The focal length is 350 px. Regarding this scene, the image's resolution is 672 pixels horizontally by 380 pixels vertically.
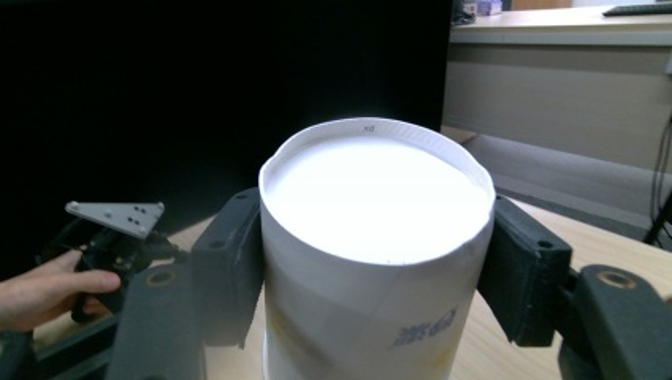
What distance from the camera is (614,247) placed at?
1.316ft

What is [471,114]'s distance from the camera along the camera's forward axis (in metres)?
1.75

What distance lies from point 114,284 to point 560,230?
52.4cm

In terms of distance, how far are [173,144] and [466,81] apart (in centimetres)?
146.4

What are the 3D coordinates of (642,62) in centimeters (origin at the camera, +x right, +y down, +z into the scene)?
(103.3, -43.1, 114.7)

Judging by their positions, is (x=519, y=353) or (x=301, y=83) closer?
(x=519, y=353)

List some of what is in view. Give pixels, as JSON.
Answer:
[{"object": "cup", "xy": [373, 262]}]

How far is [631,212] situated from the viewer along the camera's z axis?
1540 millimetres

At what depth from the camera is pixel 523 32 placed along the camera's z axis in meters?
1.40

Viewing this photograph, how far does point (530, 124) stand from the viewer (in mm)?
1526

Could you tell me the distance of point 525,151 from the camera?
188.1 cm

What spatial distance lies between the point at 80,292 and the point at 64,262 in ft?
0.12

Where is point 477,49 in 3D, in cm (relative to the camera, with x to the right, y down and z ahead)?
(66.6, -65.6, 159.0)

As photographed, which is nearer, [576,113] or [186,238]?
[186,238]

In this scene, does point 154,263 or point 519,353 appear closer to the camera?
point 519,353

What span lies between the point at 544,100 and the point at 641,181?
22.61 inches

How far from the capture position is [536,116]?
1.49 meters

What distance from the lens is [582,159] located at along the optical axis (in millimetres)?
1666
